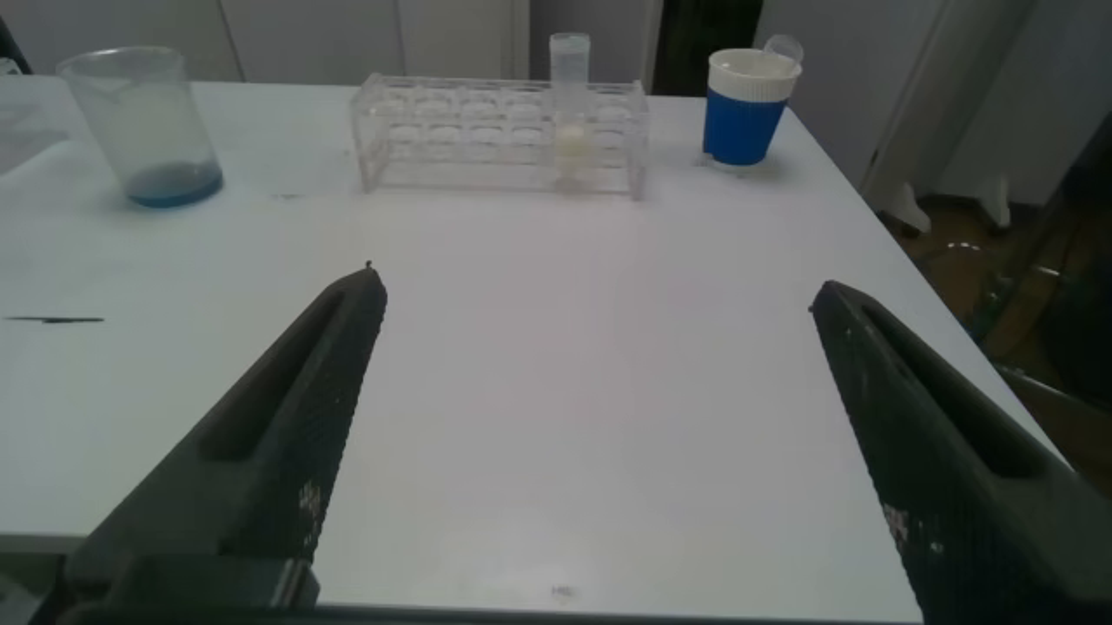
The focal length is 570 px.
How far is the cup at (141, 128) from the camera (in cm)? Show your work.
Actual span ≈ 12.2 cm
Edge pixels: (115, 49), (168, 207)
Span in the image = √((168 − 115)² + (207 − 49)²) = 167 px
Distance = focal length × actual span / span in the image = 570 × 12.2 / 167 = 41.6 cm
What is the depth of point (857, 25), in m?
1.378
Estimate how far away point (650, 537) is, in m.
0.256
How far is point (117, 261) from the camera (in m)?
0.400
